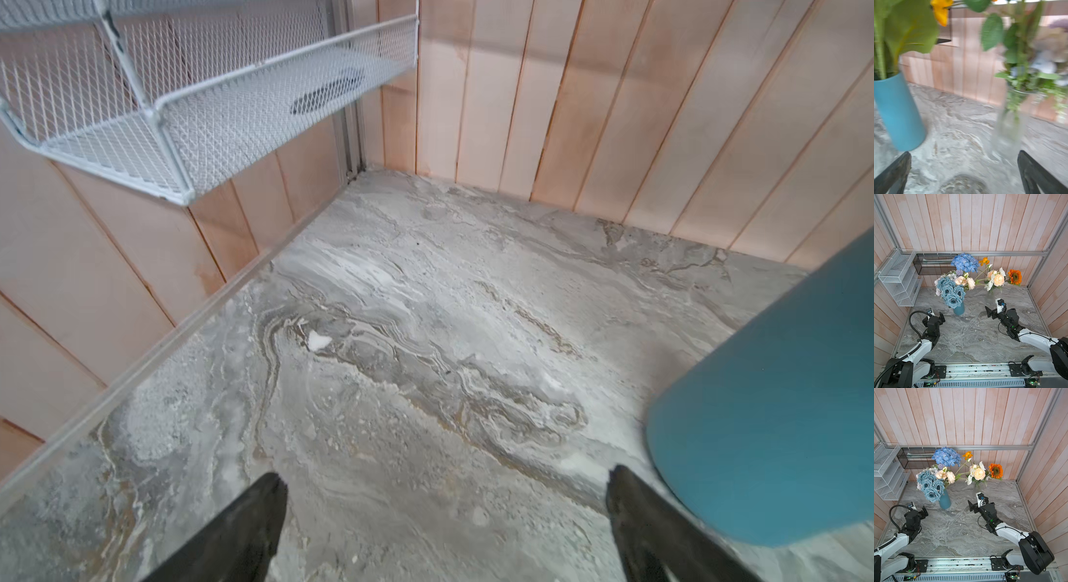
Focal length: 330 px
1. Could you work out how far sideways the hand needs to shift to line up with the teal vase at [804, 402]? Tell me briefly.
I'd say 17.0 centimeters to the right.
2. What forward distance along the tool axis separates the fingertips from the teal vase at [804, 402]? Tell me briefly.
Around 5.3 centimeters forward.
